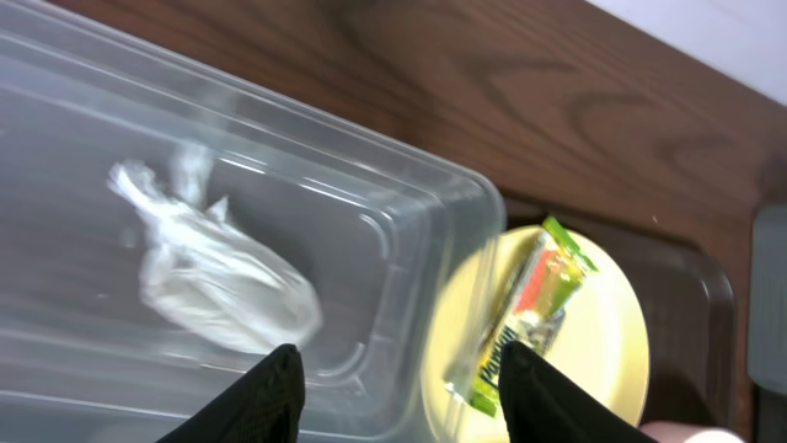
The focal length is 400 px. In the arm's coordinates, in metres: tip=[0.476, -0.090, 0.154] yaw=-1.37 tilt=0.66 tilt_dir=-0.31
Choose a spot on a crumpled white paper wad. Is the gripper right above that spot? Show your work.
Crumpled white paper wad: pixel (210, 273)
Where the gripper would land: (305, 307)
Error right in the image ≈ -0.050 m
Error up in the image ≈ 0.018 m
Image right, in the arm's axes = (cos(yaw), sin(yaw)) = (cos(-1.37), sin(-1.37)) = (0.199, -0.980)
Image up, in the arm's axes = (-sin(yaw), cos(yaw)) = (0.980, 0.199)
Move = error right * image right + error up * image up = -0.050 * (0.199, -0.980) + 0.018 * (0.980, 0.199) = (0.008, 0.053) m
New position = tip + move = (0.476, -0.090) + (0.008, 0.053) = (0.484, -0.037) m
Distance to move = sqrt(0.008^2 + 0.053^2) = 0.054 m
Lined up (within 0.02 m)? 0.054 >= 0.02, so no
